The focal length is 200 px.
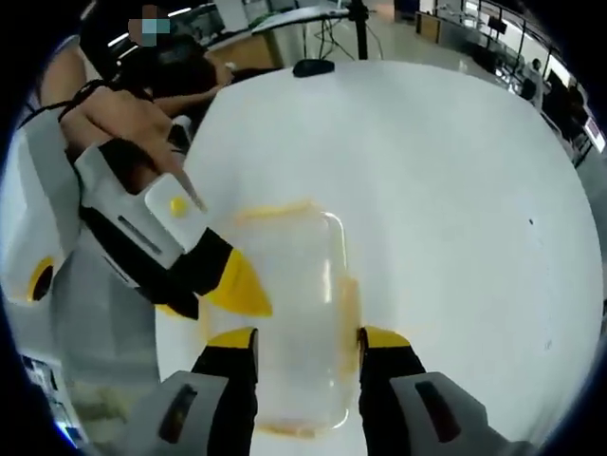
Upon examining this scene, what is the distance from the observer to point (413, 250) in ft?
0.636

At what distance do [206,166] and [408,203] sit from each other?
0.313 meters

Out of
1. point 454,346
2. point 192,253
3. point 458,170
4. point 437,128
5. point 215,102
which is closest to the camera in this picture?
point 192,253

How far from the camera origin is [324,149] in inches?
10.34

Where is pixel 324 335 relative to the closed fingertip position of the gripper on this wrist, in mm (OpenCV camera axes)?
(7, 46, 53)

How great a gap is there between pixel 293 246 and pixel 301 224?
27mm

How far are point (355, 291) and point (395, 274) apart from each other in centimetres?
4.6

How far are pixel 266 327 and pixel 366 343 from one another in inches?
5.42

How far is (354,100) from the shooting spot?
0.301 metres

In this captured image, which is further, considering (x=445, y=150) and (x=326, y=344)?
(x=445, y=150)

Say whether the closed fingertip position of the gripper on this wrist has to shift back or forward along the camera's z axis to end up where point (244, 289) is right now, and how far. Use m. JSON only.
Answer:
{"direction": "back", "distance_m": 0.039}

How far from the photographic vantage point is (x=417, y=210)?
0.208m

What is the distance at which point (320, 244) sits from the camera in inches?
8.48

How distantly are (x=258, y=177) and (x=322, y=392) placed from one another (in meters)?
0.276

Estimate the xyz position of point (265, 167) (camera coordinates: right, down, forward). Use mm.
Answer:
(-58, -92, 269)

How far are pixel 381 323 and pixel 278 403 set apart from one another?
0.467ft

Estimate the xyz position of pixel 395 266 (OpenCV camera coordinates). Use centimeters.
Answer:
(9.3, 3.5, 19.2)

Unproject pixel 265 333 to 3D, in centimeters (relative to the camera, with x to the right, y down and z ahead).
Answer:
(-4.4, 10.6, 19.0)

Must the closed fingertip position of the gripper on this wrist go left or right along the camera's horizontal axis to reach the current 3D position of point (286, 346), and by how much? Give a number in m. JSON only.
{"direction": "left", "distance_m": 0.031}

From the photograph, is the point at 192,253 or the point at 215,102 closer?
the point at 192,253

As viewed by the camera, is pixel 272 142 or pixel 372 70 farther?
pixel 372 70

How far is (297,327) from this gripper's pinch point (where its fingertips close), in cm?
7.5

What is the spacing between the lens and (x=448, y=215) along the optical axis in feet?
0.653

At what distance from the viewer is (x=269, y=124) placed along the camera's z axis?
0.307 metres

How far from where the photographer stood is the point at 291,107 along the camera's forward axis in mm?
317

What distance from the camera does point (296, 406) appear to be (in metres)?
0.154

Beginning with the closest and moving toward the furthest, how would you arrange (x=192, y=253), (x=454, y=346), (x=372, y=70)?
1. (x=192, y=253)
2. (x=454, y=346)
3. (x=372, y=70)
